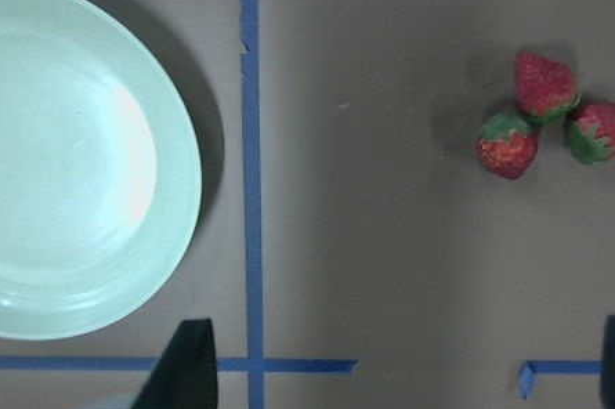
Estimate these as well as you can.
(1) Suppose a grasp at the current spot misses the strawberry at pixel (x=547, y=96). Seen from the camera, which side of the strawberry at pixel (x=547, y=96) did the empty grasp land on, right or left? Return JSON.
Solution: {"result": "left"}
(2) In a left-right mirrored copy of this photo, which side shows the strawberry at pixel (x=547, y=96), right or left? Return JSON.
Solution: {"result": "left"}
